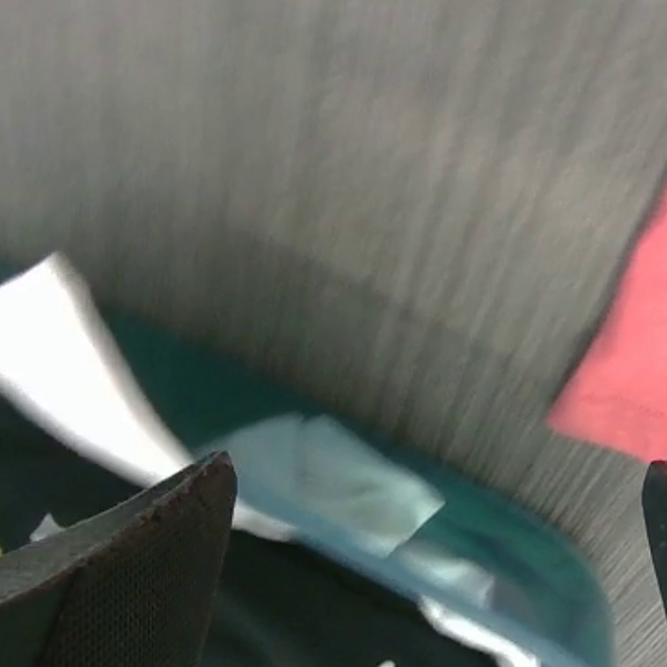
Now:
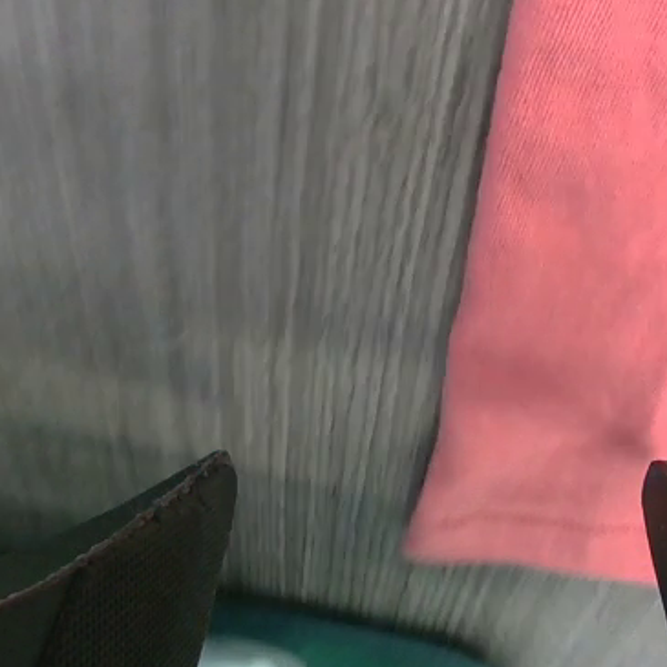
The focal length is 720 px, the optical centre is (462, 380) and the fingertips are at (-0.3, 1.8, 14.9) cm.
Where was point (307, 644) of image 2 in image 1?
[447, 486]
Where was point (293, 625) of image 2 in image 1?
[438, 470]
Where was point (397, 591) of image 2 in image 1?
[525, 464]
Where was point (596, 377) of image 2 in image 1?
out of view
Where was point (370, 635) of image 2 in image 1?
[492, 495]
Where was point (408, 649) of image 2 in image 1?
[520, 515]
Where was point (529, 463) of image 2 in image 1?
[664, 362]
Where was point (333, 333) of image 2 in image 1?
[555, 224]
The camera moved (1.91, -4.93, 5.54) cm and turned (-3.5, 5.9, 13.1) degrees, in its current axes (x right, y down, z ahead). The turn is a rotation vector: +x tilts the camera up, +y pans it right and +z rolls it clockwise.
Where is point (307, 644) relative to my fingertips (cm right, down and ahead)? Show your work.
In image 1: (447, 486)
Lens distortion: small
Corrected for the turn = (447, 486) rotated by (3.5, -5.9, -13.1) degrees = (393, 451)
Disparity in y = 451 - 644 = -193 px
Pixels from centre = 451 - 380 = 71 px
Depth = (focal length * move down - pixels from centre * move ahead) / disparity = (720 * (-4.93) - 71 * 5.54) / (-193) = (-3549.6 - 393.34) / (-193) = -3942.94 / (-193) = 20.4 cm
Right of the camera = (x - centre x) * depth / focal length = (307 - 462) * 20.4 / 720 = -4.4 cm
Down from the camera = (y - centre y) * depth / focal length = (644 - 380) * 20.4 / 720 = 7.5 cm
From the fingertips = (right, down, depth) - fingertips = (-4.4, 7.5, 20.4) - (-0.3, 1.8, 14.9) = (-4.1, 5.7, 5.5) cm
Between the fingers? no
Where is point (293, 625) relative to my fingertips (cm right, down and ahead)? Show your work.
In image 1: (438, 470)
Lens distortion: small
Corrected for the turn = (438, 470) rotated by (3.5, -5.9, -13.1) degrees = (380, 438)
Disparity in y = 438 - 625 = -187 px
Pixels from centre = 438 - 380 = 58 px
Depth = (focal length * move down - pixels from centre * move ahead) / disparity = (720 * (-4.93) - 58 * 5.54) / (-187) = (-3549.6 - 321.32) / (-187) = -3870.92 / (-187) = 20.7 cm
Right of the camera = (x - centre x) * depth / focal length = (293 - 462) * 20.7 / 720 = -4.9 cm
Down from the camera = (y - centre y) * depth / focal length = (625 - 380) * 20.7 / 720 = 7.0 cm
From the fingertips = (right, down, depth) - fingertips = (-4.9, 7.0, 20.7) - (-0.3, 1.8, 14.9) = (-4.6, 5.2, 5.8) cm
Between the fingers? no
